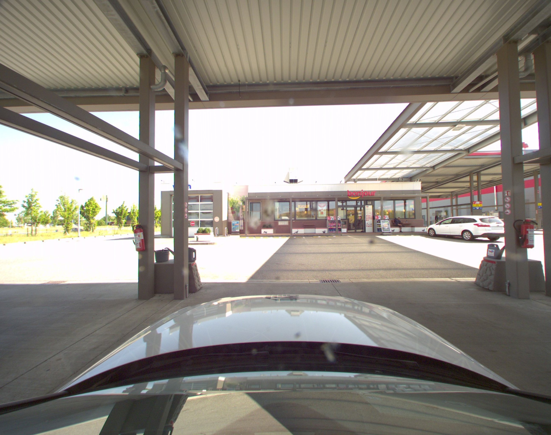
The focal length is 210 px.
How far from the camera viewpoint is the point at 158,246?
11.7 meters

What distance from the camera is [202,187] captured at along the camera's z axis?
16.8m

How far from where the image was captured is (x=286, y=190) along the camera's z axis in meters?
18.5

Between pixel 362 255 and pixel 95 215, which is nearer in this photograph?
pixel 362 255

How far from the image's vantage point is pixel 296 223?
1830 cm

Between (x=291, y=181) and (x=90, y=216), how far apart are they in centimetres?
2986

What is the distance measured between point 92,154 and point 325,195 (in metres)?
16.8

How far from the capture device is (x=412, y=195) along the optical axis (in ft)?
54.2

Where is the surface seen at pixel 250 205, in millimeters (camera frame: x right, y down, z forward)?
(-2568, -922, 18447)

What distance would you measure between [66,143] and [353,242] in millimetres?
12115

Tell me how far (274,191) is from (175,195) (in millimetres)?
14730

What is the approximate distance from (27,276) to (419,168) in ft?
68.0

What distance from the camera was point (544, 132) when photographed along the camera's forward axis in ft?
12.6

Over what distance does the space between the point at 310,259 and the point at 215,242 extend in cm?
647

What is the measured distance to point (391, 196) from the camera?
16.6 m

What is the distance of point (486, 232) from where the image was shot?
1142 centimetres

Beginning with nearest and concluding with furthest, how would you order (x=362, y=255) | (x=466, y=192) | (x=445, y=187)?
1. (x=362, y=255)
2. (x=445, y=187)
3. (x=466, y=192)

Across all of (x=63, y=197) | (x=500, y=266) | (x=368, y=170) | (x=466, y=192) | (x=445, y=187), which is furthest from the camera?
(x=466, y=192)

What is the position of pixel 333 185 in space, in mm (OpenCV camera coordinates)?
(4832, -2677, 18301)

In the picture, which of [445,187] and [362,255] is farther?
[445,187]

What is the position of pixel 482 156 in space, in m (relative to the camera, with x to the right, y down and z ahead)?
(16.06, -4.70, 16.29)

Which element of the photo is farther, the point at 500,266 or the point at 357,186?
the point at 357,186

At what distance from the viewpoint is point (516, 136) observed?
12.6ft
